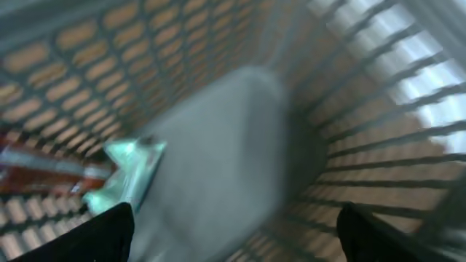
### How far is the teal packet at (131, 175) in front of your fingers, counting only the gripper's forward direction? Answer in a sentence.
The gripper's remaining advance to be level with the teal packet at (131, 175) is 183 millimetres.

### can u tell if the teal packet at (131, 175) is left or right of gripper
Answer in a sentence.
Relative to the end effector, the teal packet at (131, 175) falls on the left.

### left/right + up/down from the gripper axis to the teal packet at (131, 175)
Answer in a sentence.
In the tool frame, pointing the fingers straight at the teal packet at (131, 175) calls for a shift of 136 millimetres left and 117 millimetres down.

